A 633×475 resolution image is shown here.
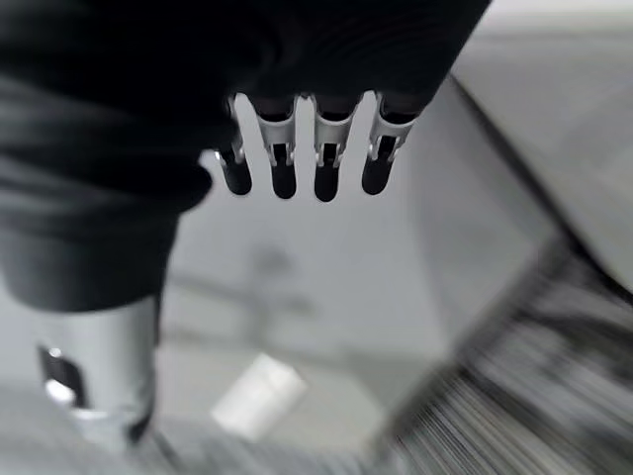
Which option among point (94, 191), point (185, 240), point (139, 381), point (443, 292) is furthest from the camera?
point (443, 292)

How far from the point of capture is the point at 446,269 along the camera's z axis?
672 mm

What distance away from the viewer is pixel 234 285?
55.7cm

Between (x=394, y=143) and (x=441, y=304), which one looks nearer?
(x=394, y=143)

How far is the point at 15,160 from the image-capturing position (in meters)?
0.074

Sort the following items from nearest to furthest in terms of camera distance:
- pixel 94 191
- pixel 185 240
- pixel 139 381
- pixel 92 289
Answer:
pixel 94 191
pixel 92 289
pixel 139 381
pixel 185 240

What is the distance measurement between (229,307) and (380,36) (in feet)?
1.789

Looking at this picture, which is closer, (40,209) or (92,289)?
(40,209)

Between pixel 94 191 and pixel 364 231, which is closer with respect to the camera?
pixel 94 191

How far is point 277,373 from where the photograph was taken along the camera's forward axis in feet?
2.116

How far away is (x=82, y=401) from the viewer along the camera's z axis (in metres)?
0.135

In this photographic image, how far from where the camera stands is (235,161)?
17.9cm

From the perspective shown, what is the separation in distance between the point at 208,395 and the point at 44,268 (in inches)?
23.70

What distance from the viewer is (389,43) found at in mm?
66

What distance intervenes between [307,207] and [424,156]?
9.40 inches

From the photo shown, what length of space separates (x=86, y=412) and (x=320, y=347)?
546 mm

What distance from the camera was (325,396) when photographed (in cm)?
70.1

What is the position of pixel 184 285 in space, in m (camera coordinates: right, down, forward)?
(-0.199, 0.056, 0.532)

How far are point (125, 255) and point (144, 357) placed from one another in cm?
6.0

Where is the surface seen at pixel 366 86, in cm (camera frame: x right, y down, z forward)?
(1.6, -4.0, 7.6)

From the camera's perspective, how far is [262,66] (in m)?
0.063

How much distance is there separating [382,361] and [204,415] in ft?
1.298

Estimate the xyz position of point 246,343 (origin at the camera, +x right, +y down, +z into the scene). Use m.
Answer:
(-0.106, 0.176, 0.604)
